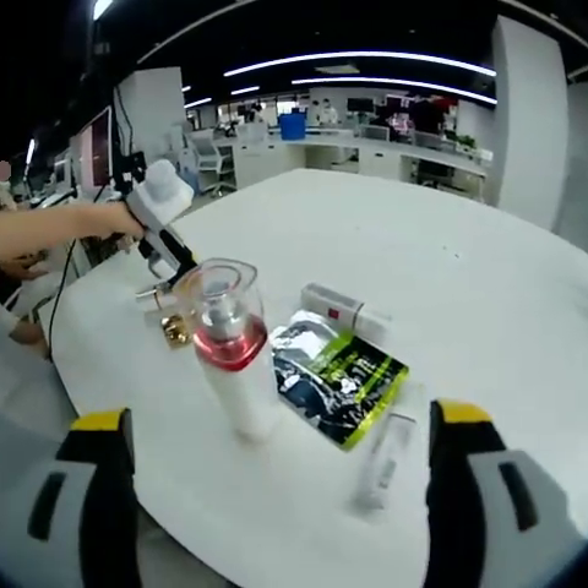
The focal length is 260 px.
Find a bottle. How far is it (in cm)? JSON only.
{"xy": [217, 294], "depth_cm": 12.1}
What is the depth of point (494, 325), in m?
0.276
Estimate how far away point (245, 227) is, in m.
0.574
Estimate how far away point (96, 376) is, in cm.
26.4
